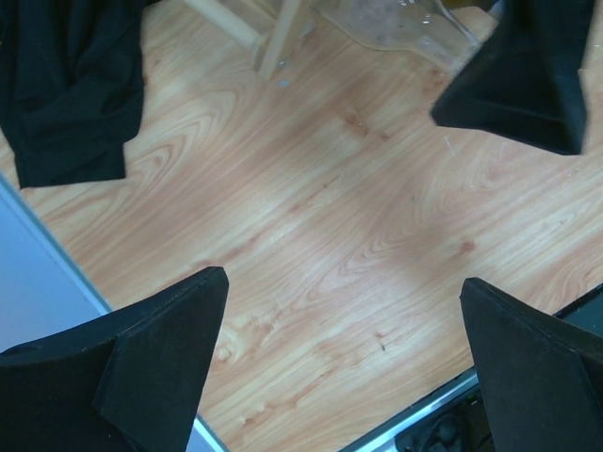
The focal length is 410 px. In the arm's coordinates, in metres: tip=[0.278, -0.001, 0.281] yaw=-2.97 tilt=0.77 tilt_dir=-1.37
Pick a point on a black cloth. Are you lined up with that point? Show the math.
Black cloth: at (66, 77)
Spot straight below the gripper: (351, 220)
Gap right in the image ≈ -0.255 m
Gap up in the image ≈ 0.126 m
Image right, in the arm's axes = (cos(yaw), sin(yaw)) = (cos(-2.97), sin(-2.97)) = (-0.985, -0.171)
Image up, in the arm's axes = (-sin(yaw), cos(yaw)) = (0.171, -0.985)
Move = gap right × image right + gap up × image up = -0.255 × (-0.985, -0.171) + 0.126 × (0.171, -0.985) = (0.273, -0.081) m
Goal = tip + move = (0.278, -0.001) + (0.273, -0.081) = (0.551, -0.082) m
Distance to move = √(0.273² + (-0.081)²) = 0.285 m
Lined up (within 0.02 m)? 0.285 ≥ 0.02, so no
